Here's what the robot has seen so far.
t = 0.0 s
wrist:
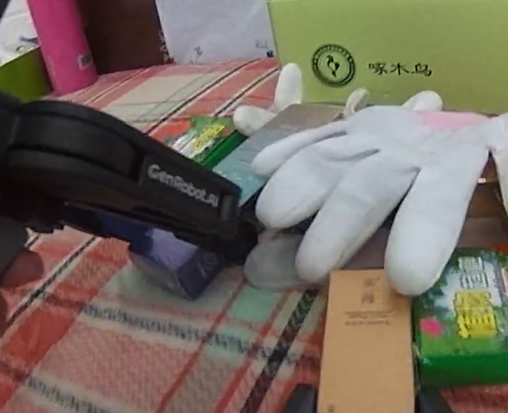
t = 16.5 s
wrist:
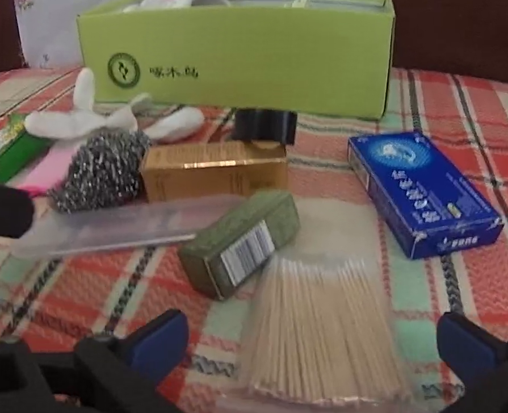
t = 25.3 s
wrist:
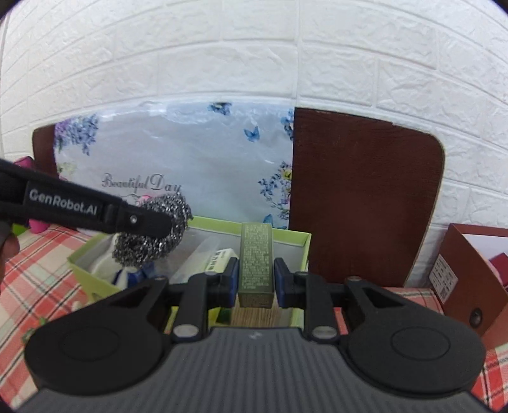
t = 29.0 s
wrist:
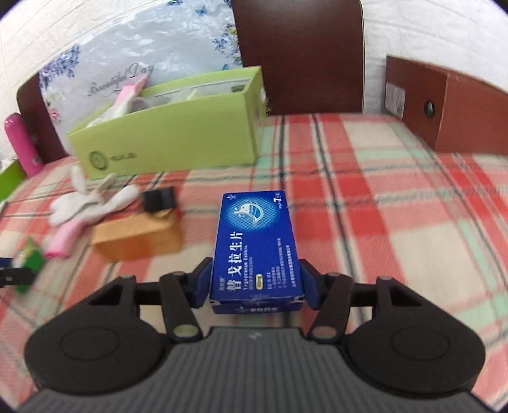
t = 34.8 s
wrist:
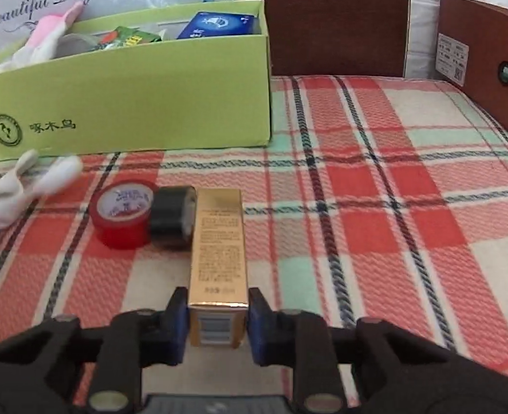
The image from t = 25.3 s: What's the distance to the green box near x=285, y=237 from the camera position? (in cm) 30.2
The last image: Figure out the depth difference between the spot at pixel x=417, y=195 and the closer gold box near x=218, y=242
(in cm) 10.0
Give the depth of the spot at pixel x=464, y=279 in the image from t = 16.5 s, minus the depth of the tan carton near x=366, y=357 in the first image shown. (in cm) 4.9
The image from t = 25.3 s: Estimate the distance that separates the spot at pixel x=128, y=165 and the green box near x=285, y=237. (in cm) 26.8
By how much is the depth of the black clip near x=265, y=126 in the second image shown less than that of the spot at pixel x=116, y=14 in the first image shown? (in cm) 40.1
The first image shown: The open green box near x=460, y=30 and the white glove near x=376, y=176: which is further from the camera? open green box
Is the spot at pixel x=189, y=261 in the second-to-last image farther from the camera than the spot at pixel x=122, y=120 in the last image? no
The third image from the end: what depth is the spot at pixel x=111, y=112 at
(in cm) 31.5
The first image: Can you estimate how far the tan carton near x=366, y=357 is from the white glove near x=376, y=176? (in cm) 9.6
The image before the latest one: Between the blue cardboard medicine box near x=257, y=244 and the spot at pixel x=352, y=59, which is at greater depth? spot at pixel x=352, y=59
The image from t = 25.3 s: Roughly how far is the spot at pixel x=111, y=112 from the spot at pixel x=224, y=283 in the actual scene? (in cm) 36.4
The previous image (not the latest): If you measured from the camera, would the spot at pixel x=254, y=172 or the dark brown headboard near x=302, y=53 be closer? spot at pixel x=254, y=172
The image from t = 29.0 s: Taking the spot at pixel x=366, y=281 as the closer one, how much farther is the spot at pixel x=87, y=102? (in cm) 22.8
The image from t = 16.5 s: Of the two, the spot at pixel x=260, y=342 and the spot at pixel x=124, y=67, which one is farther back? spot at pixel x=124, y=67
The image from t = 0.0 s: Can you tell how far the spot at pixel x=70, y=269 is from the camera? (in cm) 29.1
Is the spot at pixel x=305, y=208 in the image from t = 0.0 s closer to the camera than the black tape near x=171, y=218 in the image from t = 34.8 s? no
